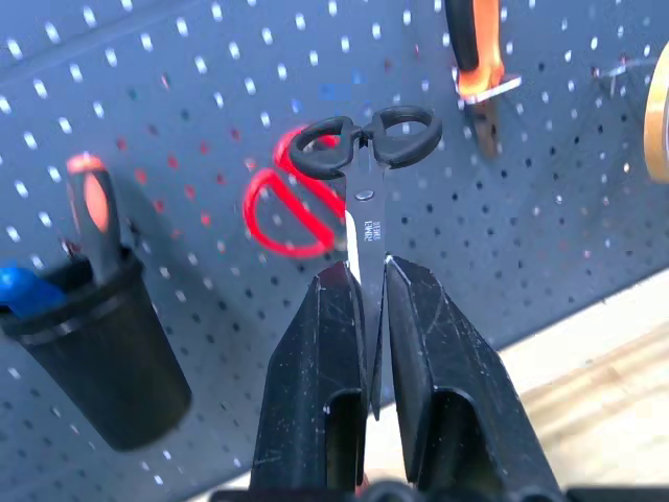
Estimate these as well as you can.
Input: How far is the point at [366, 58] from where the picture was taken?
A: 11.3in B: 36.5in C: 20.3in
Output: A
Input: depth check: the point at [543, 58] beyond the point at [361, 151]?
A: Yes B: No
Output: A
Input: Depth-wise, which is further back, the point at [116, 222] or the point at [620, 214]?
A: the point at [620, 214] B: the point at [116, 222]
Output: A
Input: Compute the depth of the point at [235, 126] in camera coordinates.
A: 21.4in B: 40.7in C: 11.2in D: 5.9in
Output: C
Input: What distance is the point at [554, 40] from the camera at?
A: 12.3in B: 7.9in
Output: A
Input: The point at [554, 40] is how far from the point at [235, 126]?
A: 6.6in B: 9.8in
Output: B
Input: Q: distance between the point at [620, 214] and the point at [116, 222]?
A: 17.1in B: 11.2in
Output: A
